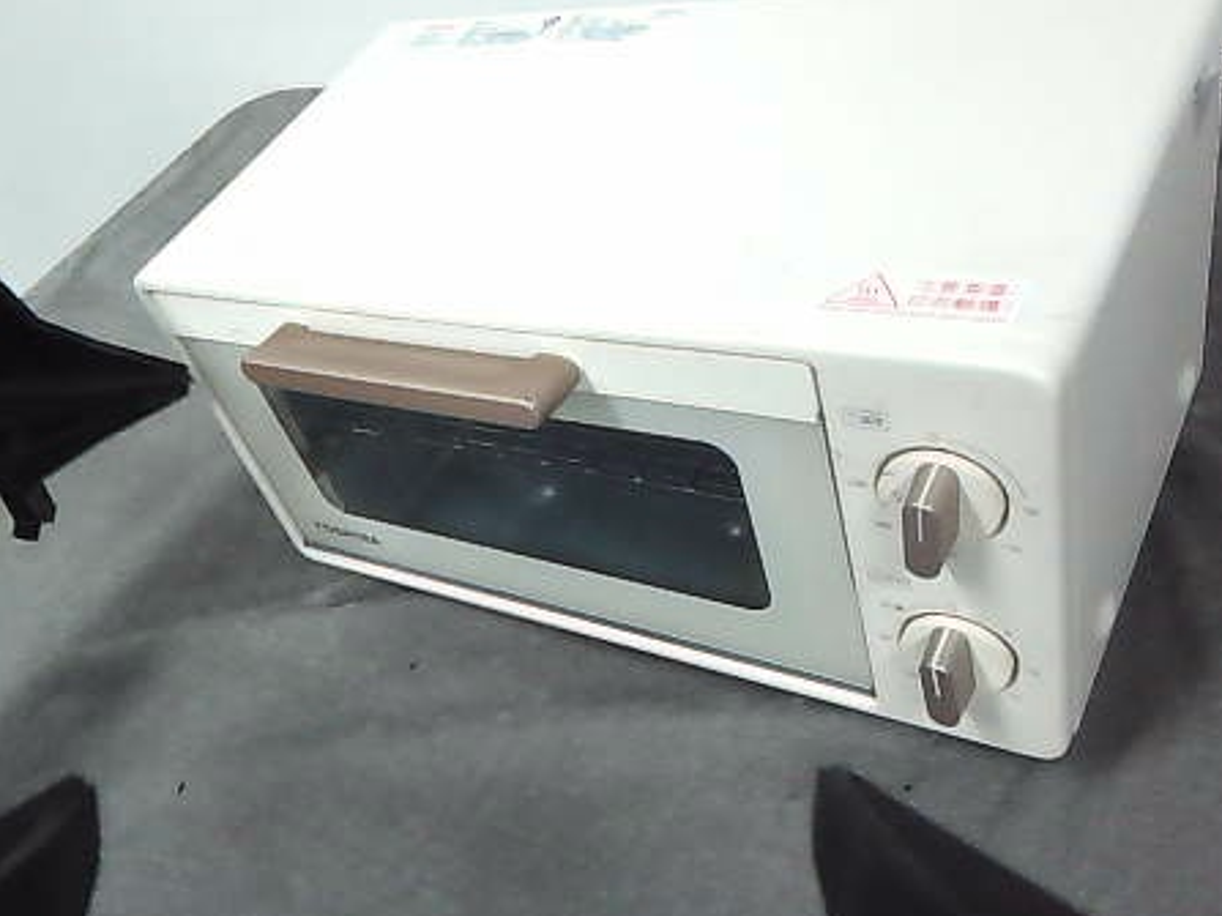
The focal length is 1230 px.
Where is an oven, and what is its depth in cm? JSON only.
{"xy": [706, 168], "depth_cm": 42.8}
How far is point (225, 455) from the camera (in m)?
0.76
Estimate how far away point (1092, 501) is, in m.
0.36
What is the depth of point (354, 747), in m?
0.57
